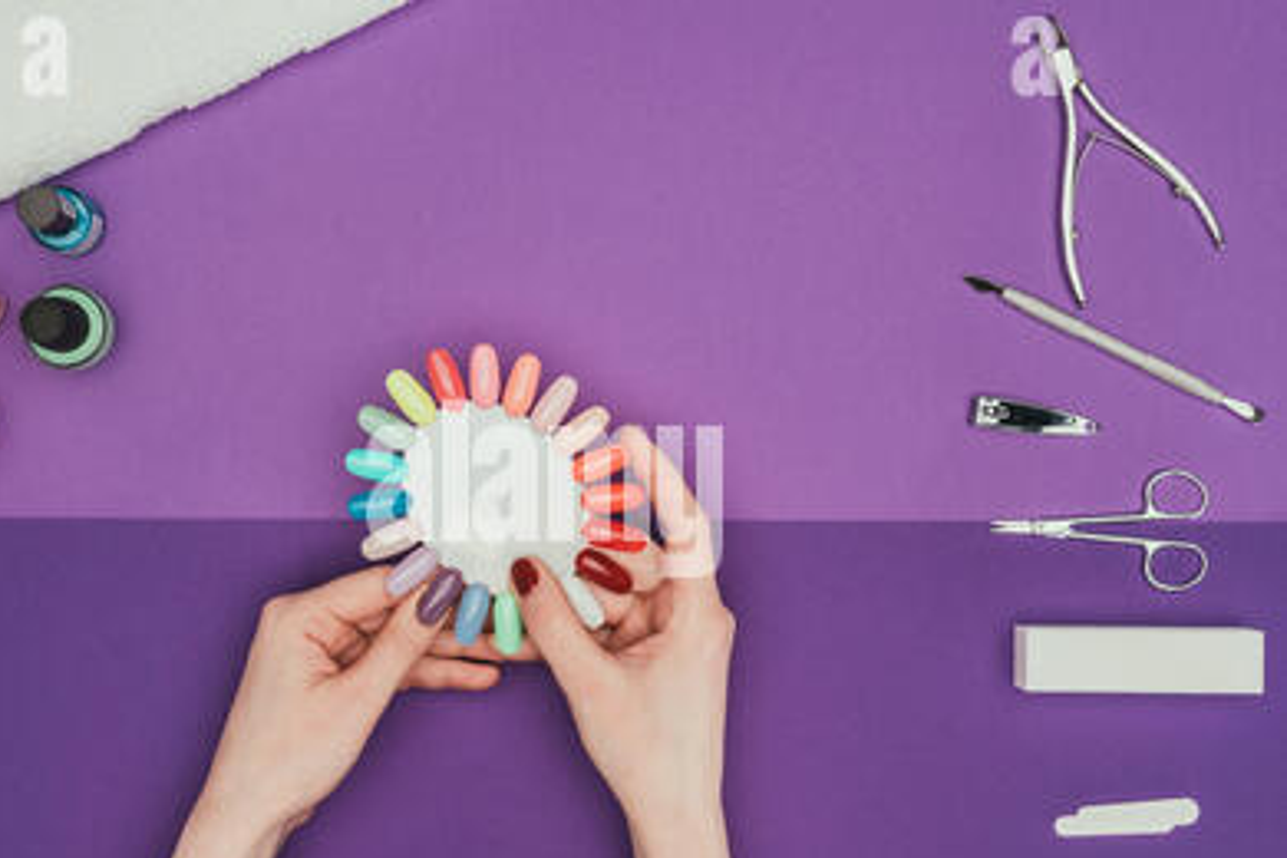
In this image, the depth of the nail buffer block located at column 1140, row 661 is roughly 55.9 centimetres.
Going straight from the nail buffer block located at column 1140, row 661 to the nail color palette located at column 490, row 490 covers 25.2 centimetres.
Relative to the camera, the metal manicure tool located at column 1120, row 143 sits at a depth of 56.6 centimetres.
The vector from point column 688, row 506 to the metal manicure tool located at column 1120, row 143 has a length of 21.6 centimetres.
From the viewpoint of this photo, point column 84, row 480 is 57.8 centimetres away.
